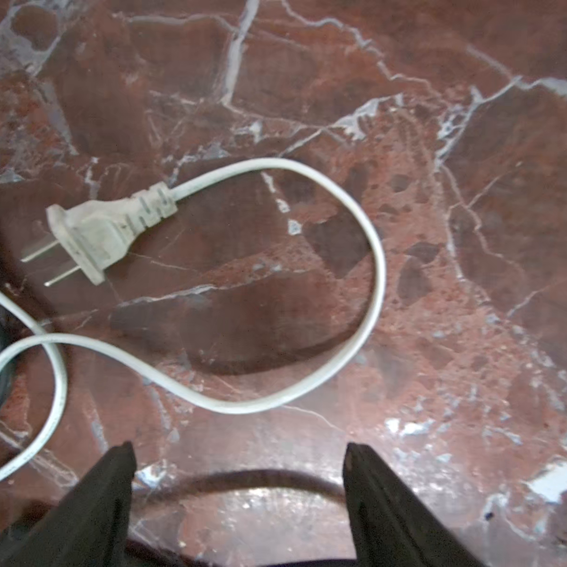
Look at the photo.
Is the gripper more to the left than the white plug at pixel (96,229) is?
no
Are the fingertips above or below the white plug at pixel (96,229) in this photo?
below
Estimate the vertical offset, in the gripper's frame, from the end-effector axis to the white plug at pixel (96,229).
up 5.1 centimetres
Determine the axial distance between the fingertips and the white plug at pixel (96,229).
about 5.0 centimetres
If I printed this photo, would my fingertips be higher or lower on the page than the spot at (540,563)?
higher
